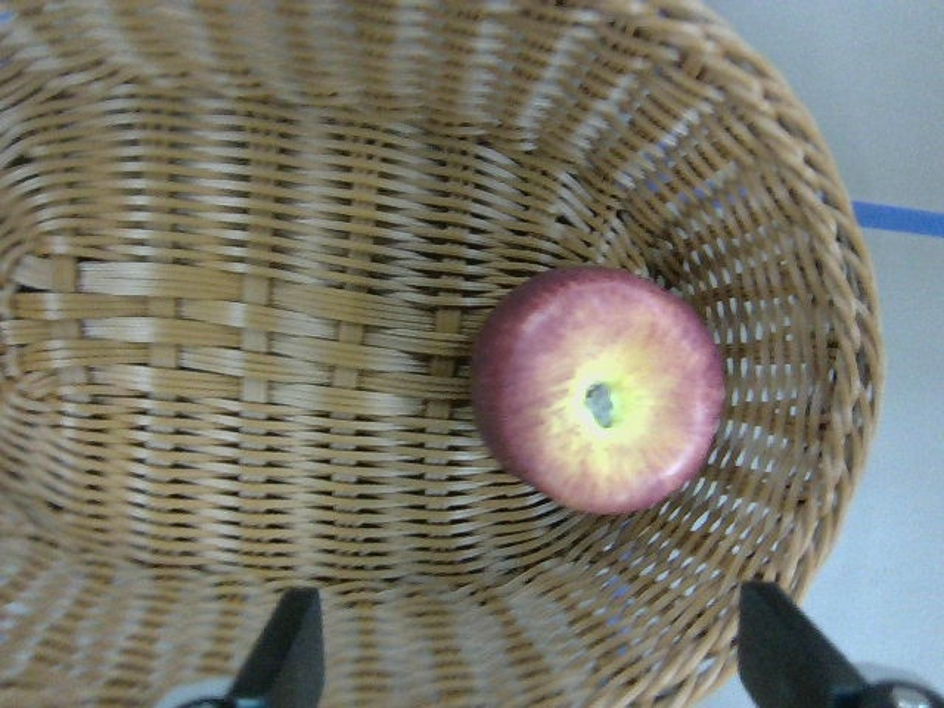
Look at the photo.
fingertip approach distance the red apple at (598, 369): 1.7 inches
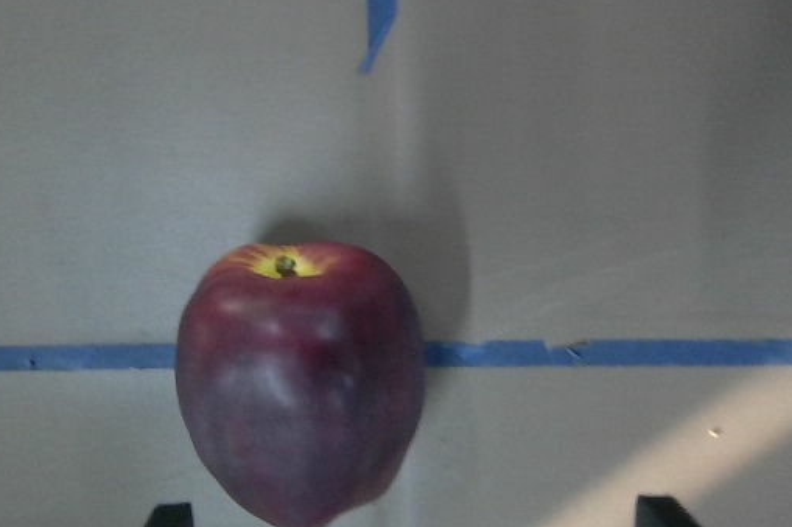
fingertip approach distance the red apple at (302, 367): 1.7 inches
